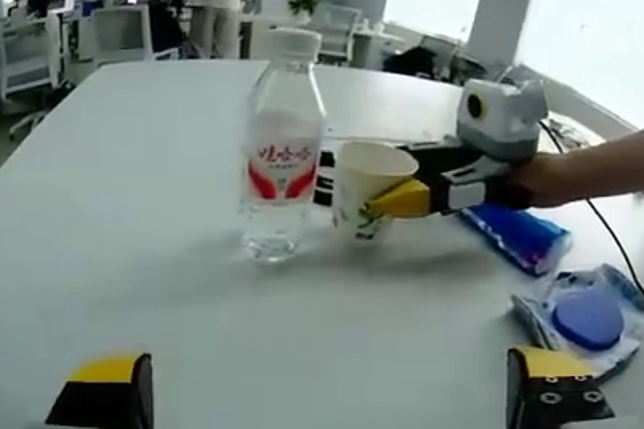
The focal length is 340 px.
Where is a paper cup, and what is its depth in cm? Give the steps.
Position in the image: (370, 168)
Edge pixels: (342, 232), (385, 144)
Size in pixels = √((385 - 342)² + (232 - 144)²) = 98 px
True size ≈ 8.8 cm
Depth = focal length · true size / size in pixels = 340 · 8.8 / 98 = 30.5 cm
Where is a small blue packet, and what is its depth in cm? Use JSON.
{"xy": [534, 242], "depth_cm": 32.5}
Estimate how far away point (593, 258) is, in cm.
35.7
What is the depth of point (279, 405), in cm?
17.3
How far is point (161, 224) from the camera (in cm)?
28.4
